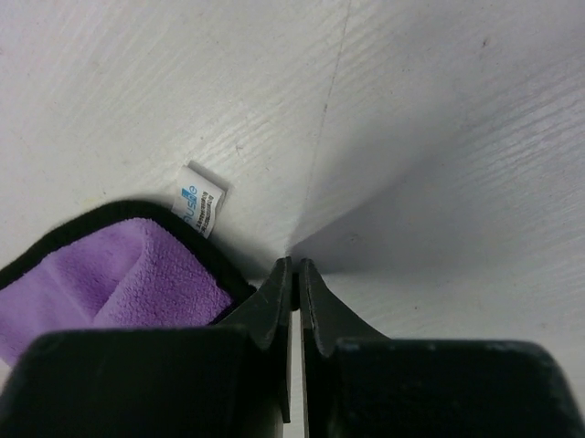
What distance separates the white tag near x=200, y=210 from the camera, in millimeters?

approximately 152 millimeters

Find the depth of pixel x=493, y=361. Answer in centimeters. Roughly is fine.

approximately 3 centimeters

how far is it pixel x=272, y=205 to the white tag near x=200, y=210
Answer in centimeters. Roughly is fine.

approximately 3 centimeters

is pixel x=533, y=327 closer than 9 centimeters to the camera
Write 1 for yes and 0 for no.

0

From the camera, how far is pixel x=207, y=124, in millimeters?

approximately 134 millimeters

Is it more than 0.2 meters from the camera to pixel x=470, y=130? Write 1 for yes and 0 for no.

0

